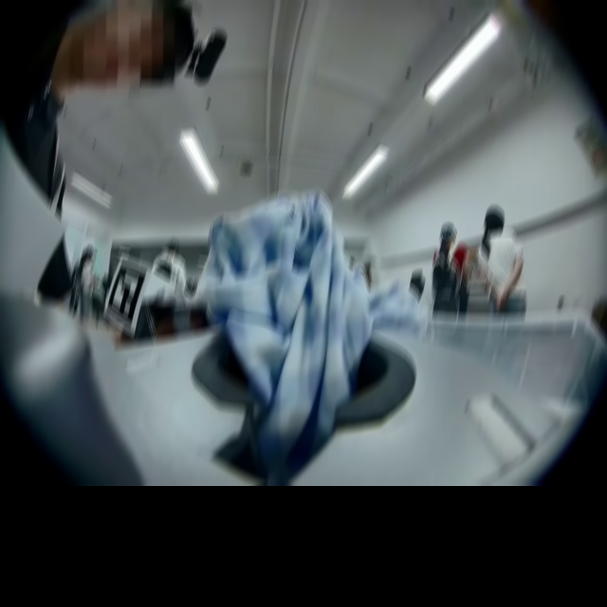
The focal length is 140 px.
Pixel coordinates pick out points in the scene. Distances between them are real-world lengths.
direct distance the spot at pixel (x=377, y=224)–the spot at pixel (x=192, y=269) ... 19.4 feet.
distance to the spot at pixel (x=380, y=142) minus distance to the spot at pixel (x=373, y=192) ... -4.5 feet.
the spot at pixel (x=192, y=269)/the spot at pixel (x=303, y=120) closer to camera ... The spot at pixel (x=303, y=120).
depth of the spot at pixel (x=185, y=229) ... 8.9 feet.
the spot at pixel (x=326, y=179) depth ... 10.1 feet.
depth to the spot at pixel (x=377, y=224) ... 11.9 feet.
